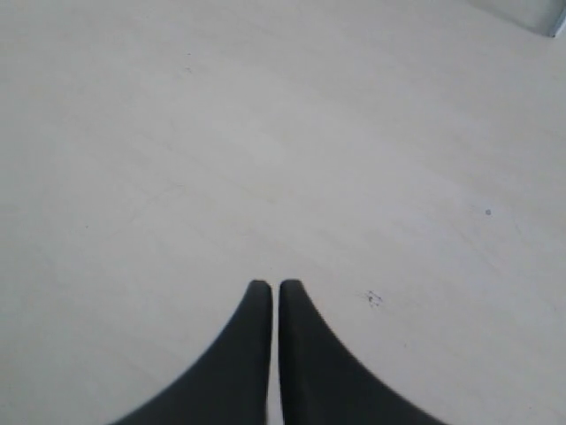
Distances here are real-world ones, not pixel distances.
Find the distance between the point at <178, 148> and the point at <61, 168>. Reply in plain English.
My estimate is 106 mm.

Would you say the point at <61, 168> sits under 700 mm away from the camera? (Y/N)
Y

Camera-to-point at <293, 204> range? Reply in plain English.
The camera is 382 mm from the point at <293, 204>.

1000 mm: is the point at <150, 58> farther than that from the camera? (Y/N)
N

how far away is the point at <340, 78> from the camera in this shot
Reply in plain English.
Depth: 461 mm.

I'm trying to figure out if the point at <178, 148> or the point at <415, 21> is closer to the camera. Which? Reply in plain English.
That would be the point at <178, 148>.

depth from camera for the point at <89, 69>
Reply in plain English.
It's roughly 469 mm from the lens.

